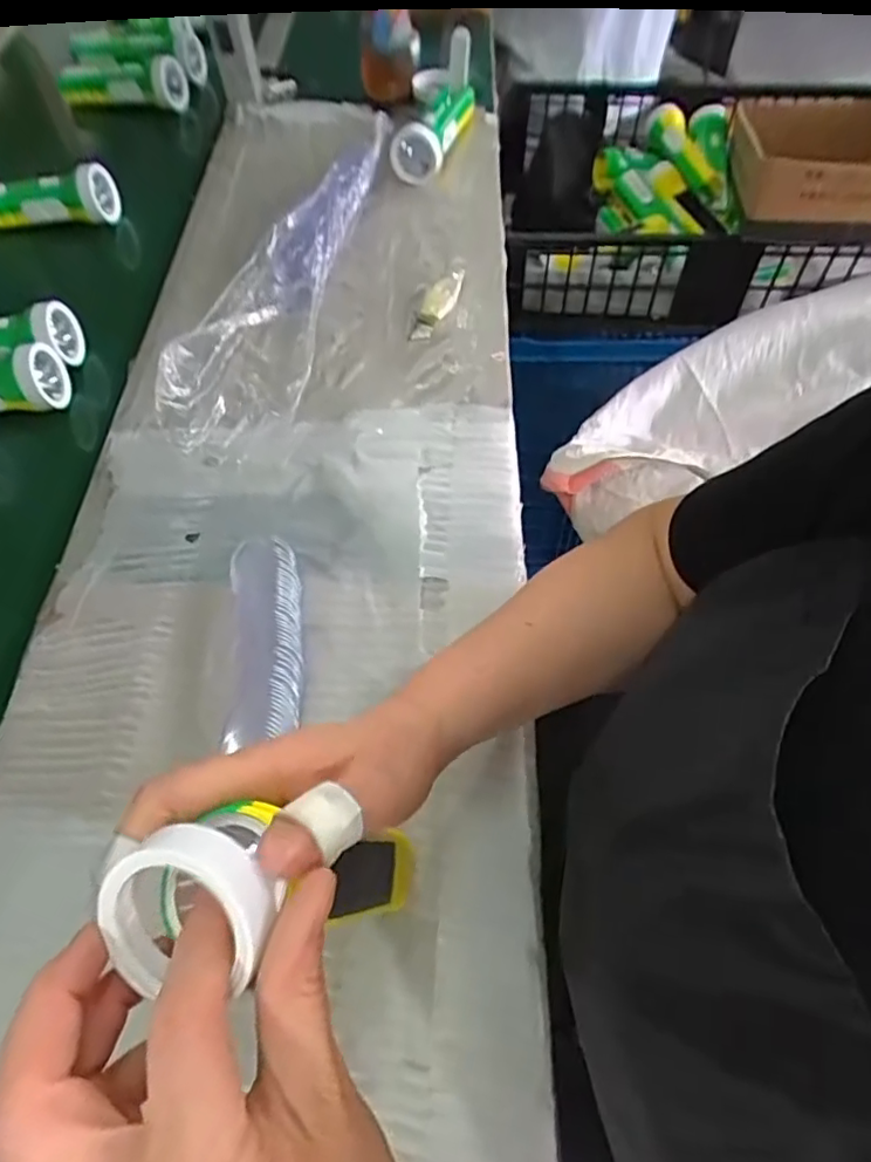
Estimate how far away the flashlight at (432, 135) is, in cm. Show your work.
Endpoints: (467, 85), (405, 183)
Actual span ≈ 12.6 cm
Apparent span = √((467 − 405)² + (183 − 85)²) = 116 px
Focal length ≈ 650 px
Distance from the camera = focal length × actual span / apparent span = 650 × 12.6 / 116 = 70.6 cm
